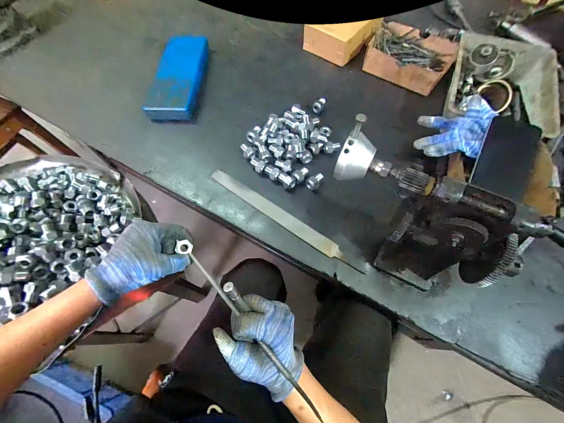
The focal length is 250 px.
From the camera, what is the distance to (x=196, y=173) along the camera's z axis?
1.479 feet

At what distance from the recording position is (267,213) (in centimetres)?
41.2

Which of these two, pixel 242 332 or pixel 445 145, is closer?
pixel 242 332

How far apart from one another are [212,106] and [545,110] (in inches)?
24.03

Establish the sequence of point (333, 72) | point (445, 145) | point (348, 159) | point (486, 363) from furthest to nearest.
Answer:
point (333, 72)
point (445, 145)
point (486, 363)
point (348, 159)

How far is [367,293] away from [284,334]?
160mm

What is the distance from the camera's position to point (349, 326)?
396mm

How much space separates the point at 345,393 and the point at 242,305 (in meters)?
0.253

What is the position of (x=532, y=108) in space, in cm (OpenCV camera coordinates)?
(46.7, -19.2, 45.8)

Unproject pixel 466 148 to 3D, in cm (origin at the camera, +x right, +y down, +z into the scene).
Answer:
(30.2, -10.3, 40.3)

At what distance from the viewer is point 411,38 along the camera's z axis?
0.554 m

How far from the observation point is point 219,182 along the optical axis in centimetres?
43.9

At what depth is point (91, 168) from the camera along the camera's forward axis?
0.494 meters

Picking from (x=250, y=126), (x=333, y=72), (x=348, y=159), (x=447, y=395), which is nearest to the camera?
(x=348, y=159)

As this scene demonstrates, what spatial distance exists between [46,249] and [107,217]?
97 millimetres

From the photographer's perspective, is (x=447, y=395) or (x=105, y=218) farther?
(x=447, y=395)

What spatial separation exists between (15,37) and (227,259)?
82.8cm

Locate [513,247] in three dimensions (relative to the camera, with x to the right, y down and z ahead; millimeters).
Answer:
(231, 36, 245)

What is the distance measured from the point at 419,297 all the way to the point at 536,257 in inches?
7.97

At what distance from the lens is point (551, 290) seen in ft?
1.174

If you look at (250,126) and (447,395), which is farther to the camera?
(447,395)

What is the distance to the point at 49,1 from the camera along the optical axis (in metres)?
0.669

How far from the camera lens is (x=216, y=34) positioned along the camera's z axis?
2.025 feet
